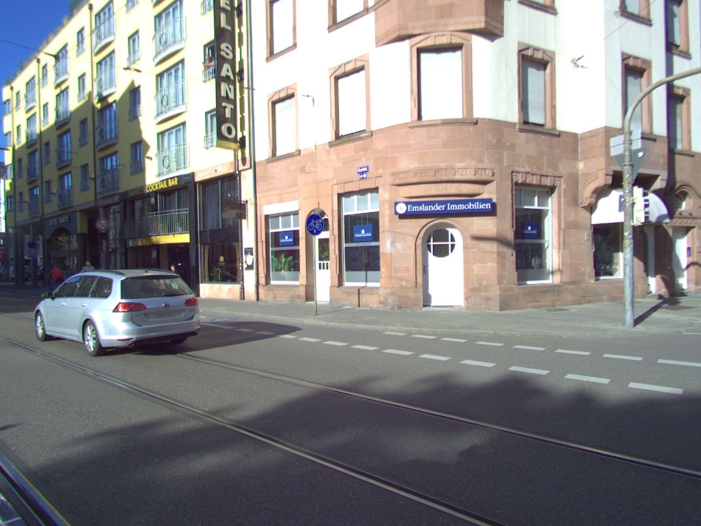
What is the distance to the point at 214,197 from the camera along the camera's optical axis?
726 inches

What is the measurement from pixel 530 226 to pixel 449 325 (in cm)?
518

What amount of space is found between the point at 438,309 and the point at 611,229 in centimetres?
740

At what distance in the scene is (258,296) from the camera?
1628 centimetres

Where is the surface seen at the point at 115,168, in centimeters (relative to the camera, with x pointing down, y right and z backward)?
(-509, -1306, -2375)

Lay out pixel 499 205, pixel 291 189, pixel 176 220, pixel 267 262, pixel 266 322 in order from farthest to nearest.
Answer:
pixel 176 220, pixel 267 262, pixel 291 189, pixel 499 205, pixel 266 322

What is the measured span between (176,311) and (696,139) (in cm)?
1956

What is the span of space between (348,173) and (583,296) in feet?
26.7

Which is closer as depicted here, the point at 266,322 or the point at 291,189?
the point at 266,322

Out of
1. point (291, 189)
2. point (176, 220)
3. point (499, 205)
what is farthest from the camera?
point (176, 220)

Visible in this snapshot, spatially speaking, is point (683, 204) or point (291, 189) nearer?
point (291, 189)

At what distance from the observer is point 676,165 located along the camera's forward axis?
1656cm

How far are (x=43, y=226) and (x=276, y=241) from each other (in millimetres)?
31086

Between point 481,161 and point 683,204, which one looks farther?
point 683,204

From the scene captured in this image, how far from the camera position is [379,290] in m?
12.9

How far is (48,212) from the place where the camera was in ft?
101

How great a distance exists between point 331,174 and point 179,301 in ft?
27.9

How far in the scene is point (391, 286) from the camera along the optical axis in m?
12.7

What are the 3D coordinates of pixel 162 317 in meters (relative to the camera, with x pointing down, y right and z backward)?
(0.74, -2.68, -6.12)

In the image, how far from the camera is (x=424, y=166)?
12184 millimetres

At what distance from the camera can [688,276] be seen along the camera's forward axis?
17.3 m

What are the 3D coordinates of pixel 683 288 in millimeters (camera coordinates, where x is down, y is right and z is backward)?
(935, 12451, -17242)

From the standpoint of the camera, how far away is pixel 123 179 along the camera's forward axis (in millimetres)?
22978
